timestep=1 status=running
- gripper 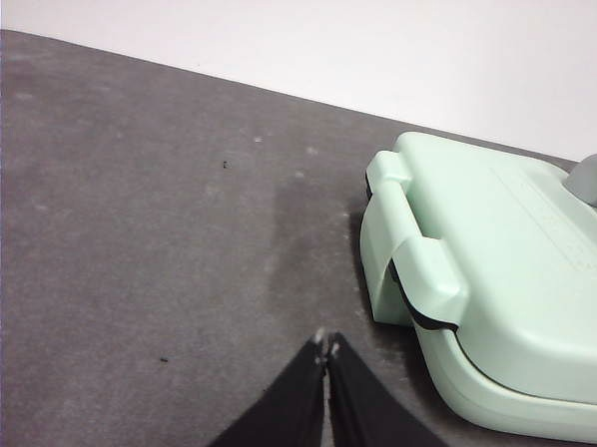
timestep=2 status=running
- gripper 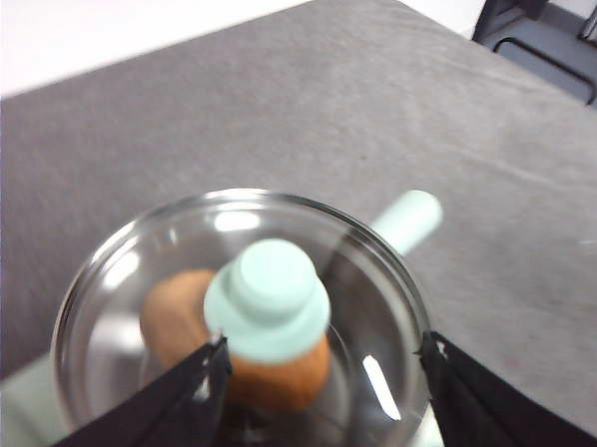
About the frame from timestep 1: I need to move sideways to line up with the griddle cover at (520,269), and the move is 4.0 inches to the right.
